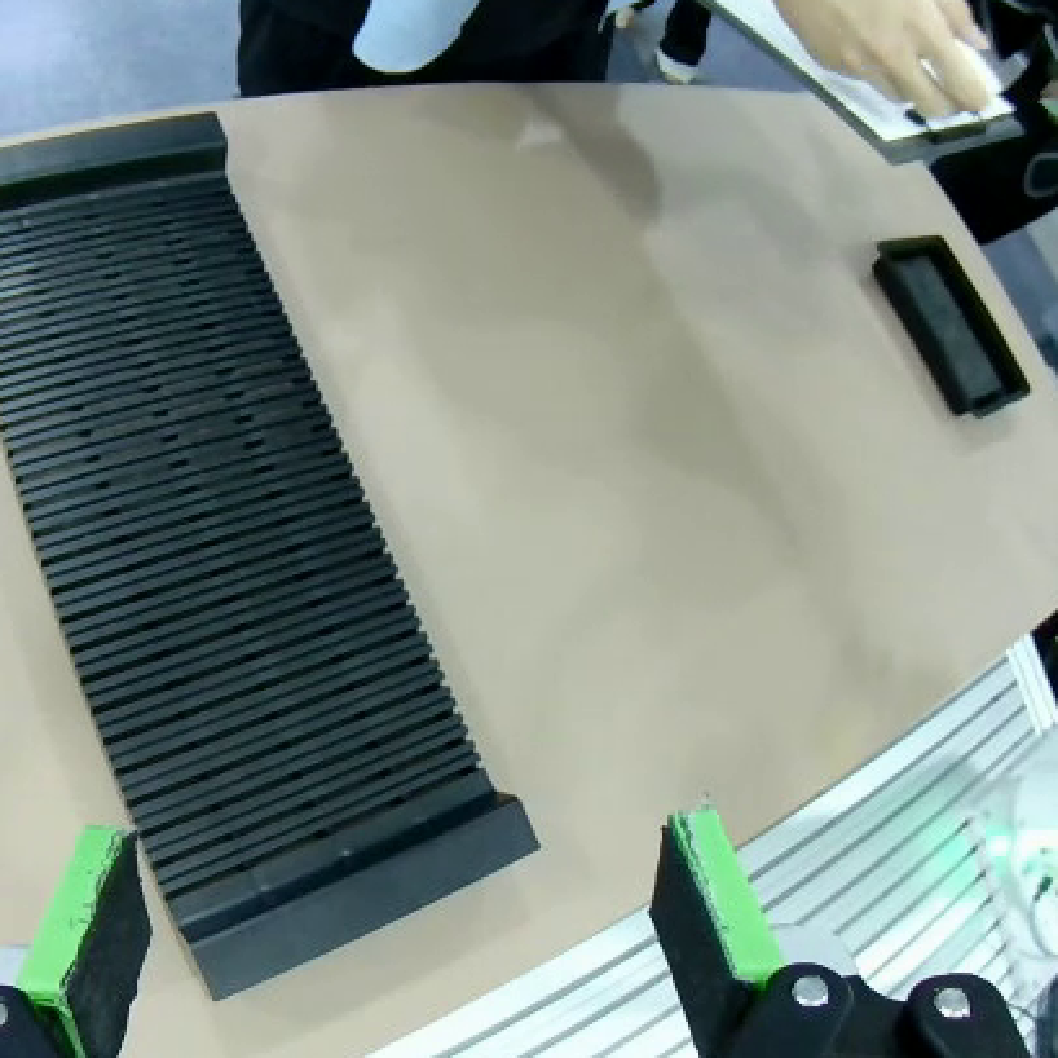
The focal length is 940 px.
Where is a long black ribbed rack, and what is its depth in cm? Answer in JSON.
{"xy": [311, 798], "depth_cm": 45.0}
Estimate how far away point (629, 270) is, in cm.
67.5
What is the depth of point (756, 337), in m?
0.699
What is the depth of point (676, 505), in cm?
61.5
